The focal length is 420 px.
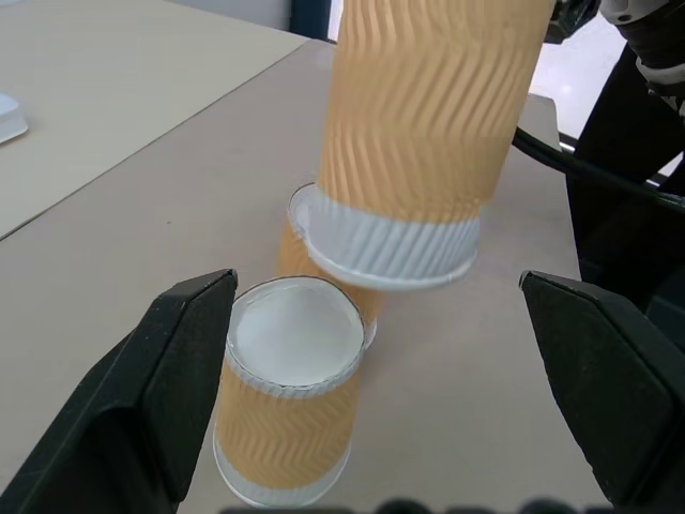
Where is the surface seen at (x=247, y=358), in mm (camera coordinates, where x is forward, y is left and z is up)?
(136, 31, -32)

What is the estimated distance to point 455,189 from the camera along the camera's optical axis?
0.116 m

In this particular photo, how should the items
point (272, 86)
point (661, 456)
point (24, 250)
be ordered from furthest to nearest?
point (272, 86)
point (24, 250)
point (661, 456)

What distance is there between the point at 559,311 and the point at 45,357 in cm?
24.3

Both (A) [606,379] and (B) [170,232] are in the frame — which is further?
(B) [170,232]

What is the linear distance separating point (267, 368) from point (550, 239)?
32.1 cm

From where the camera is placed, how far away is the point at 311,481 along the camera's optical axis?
17.2 centimetres

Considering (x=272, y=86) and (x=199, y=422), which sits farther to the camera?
(x=272, y=86)

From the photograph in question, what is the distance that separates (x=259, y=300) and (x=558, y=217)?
1.149 ft

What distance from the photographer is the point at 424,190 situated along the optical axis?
0.374 feet

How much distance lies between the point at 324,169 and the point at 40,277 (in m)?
0.223

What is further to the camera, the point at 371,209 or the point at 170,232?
the point at 170,232

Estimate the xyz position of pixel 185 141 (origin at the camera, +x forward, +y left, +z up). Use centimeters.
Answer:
(39.8, 14.9, 11.1)

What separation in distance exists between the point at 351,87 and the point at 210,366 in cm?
7.8

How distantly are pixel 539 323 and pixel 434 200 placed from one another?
1.66 inches

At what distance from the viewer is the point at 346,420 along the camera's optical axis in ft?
0.541

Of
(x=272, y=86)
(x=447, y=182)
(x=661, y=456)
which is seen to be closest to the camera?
(x=661, y=456)

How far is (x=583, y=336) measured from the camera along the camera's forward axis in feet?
0.259

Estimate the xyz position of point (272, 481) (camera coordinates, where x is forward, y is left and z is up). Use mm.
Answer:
(165, 28, -88)

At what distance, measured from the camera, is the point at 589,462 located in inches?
2.99

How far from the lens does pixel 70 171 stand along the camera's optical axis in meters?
0.335

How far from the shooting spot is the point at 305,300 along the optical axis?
15.0cm

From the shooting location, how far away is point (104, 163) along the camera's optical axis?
35.1 centimetres
